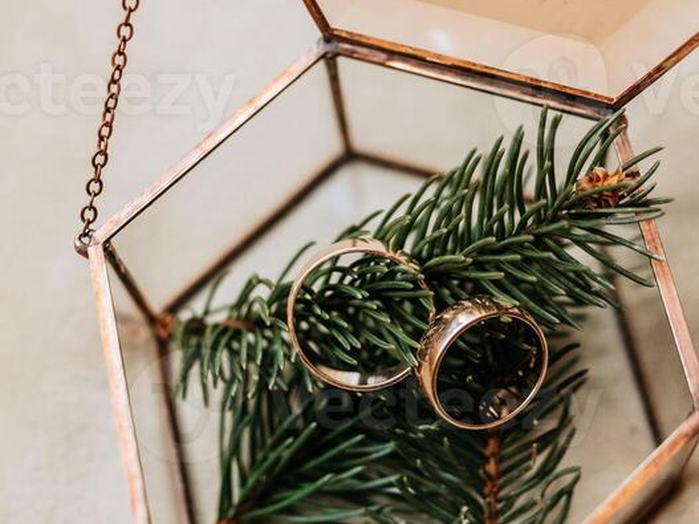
Operator: how wide the gold wedding ring at (340,373) is? Roughly is fine.
Robot: roughly 2 centimetres
Operator: Next: overall length of the pair of gold rings at (438,349). Roughly is fine.
Robot: roughly 4 centimetres
Operator: Estimate, in the real 3D scene, the distance from the hexagonal glass box at (455,1) to the brass chain at (127,9). Roughly is fine.
Robot: roughly 5 centimetres
